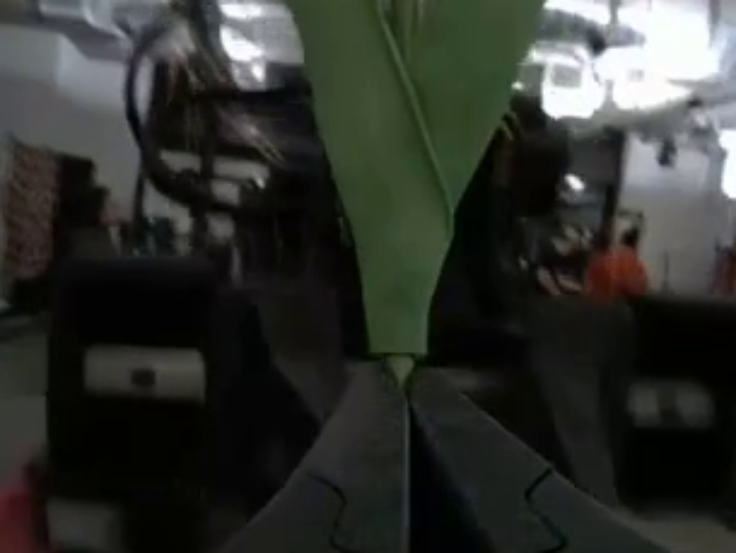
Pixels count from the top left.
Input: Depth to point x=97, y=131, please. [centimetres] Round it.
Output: ~508 cm
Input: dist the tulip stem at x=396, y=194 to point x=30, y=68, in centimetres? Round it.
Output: ~545 cm
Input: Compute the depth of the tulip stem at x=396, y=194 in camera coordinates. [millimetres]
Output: ~120 mm
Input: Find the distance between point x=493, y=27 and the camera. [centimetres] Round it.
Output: ~12 cm
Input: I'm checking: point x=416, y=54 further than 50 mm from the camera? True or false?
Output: true
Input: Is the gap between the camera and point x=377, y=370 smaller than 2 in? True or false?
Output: false
